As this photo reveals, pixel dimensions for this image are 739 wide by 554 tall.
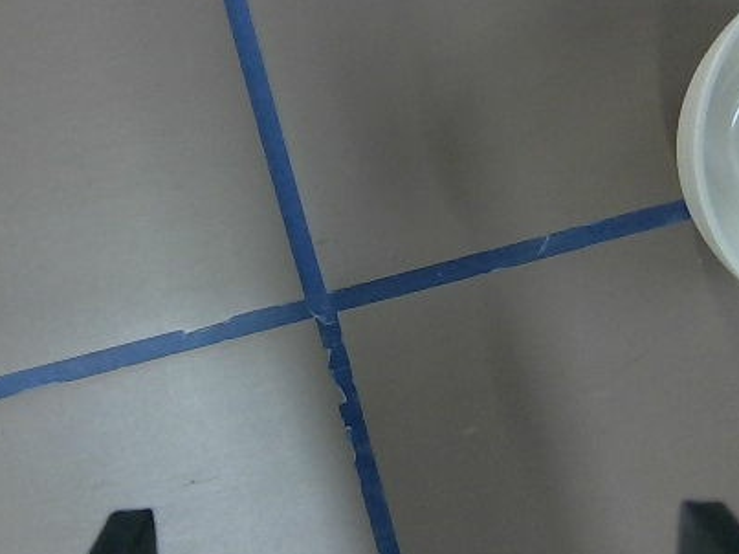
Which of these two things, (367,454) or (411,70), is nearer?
(411,70)

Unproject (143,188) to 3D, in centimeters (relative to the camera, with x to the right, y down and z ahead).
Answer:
(-10.2, -4.0, 37.9)

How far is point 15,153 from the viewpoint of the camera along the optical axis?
0.374 m

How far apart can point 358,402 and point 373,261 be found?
66mm

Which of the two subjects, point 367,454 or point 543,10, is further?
point 367,454

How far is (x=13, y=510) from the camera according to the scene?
399 mm

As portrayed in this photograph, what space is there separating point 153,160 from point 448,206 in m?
0.135

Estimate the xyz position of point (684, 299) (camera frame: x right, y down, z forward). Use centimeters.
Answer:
(14.6, 1.0, 39.7)

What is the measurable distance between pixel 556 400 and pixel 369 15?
0.196m

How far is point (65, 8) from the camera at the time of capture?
36.5 centimetres

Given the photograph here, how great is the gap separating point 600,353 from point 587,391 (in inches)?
0.75

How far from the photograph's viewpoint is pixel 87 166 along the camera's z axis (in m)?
0.376

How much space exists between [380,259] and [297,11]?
11.7 centimetres

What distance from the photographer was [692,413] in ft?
1.330

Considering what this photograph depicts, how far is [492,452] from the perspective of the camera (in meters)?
0.404

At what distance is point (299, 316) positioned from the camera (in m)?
0.391

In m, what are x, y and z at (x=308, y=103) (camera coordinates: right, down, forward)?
(-0.027, -0.078, 0.376)

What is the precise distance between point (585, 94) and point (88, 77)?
22.3cm

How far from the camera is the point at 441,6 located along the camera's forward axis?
1.220ft

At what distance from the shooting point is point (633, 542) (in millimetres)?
413
